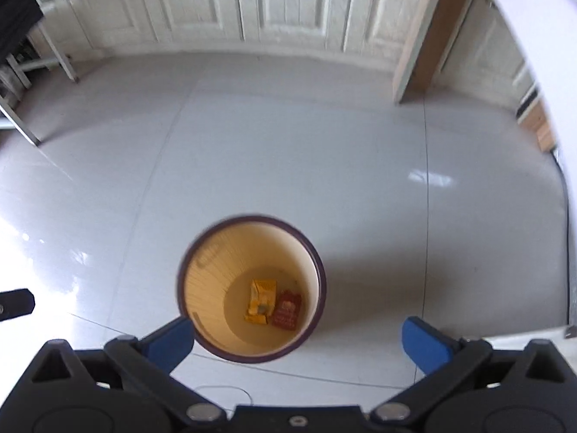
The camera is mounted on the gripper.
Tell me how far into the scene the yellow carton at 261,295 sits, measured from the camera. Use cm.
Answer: Looking through the camera, the yellow carton at 261,295 is about 70.6 centimeters away.
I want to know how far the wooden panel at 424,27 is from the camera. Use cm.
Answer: Relative to the camera, the wooden panel at 424,27 sits at a depth of 64.2 centimeters.
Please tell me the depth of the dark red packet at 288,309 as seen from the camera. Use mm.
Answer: Looking through the camera, the dark red packet at 288,309 is about 695 millimeters away.
